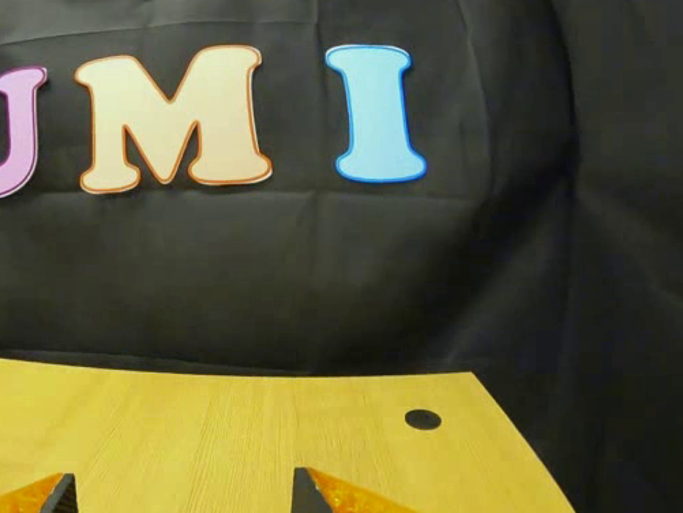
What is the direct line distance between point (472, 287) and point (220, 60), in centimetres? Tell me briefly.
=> Close to 68.4 cm.
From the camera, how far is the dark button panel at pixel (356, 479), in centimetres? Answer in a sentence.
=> The camera can't see the dark button panel from here.
